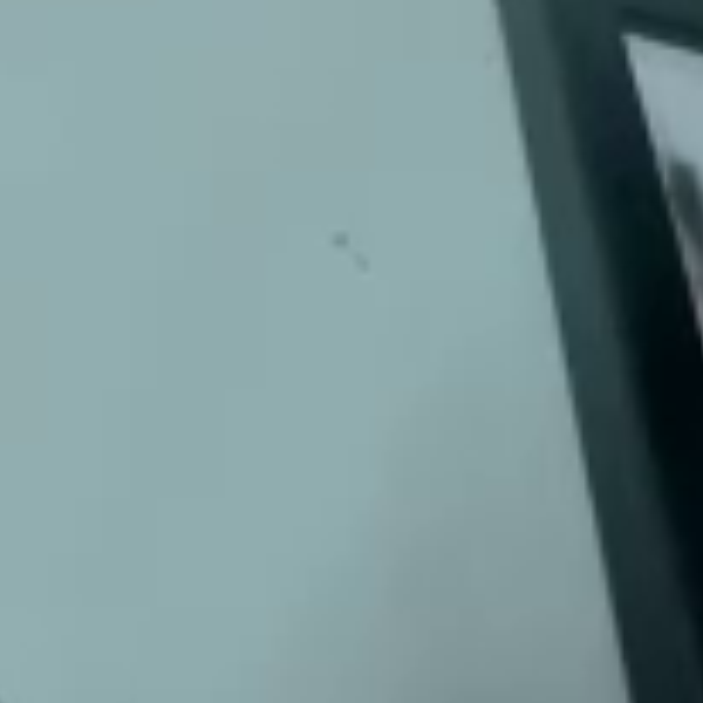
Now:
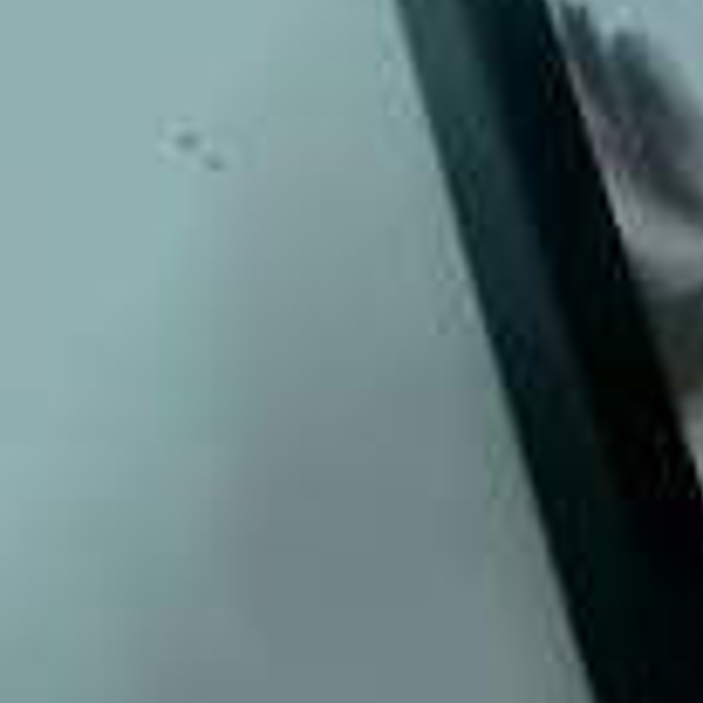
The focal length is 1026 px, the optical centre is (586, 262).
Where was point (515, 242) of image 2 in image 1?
[610, 358]
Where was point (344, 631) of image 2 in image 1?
[421, 677]
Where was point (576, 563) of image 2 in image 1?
[646, 652]
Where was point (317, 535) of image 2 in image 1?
[408, 588]
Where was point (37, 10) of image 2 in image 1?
[224, 121]
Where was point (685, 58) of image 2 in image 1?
out of view
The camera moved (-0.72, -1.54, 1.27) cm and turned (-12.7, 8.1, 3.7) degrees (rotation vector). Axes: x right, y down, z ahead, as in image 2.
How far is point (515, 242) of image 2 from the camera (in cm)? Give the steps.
Same point in image 1: (610, 358)
Lens distortion: small
Corrected for the turn = (610, 358) rotated by (12.7, -8.1, -3.7) degrees = (462, 132)
Disparity in y = 132 - 242 = -110 px
Pixels from centre = 132 - 262 = -130 px
Depth = (focal length * move down - pixels from centre * move ahead) / disparity = (1026 * (-1.54) - (-130) * 1.27) / (-110) = (-1580.04 - (-165.1)) / (-110) = -1414.94 / (-110) = 12.9 cm
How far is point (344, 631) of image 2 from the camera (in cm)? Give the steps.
Same point in image 1: (421, 677)
Lens distortion: too large to triangulate
Estimated depth ~ 10.4 cm
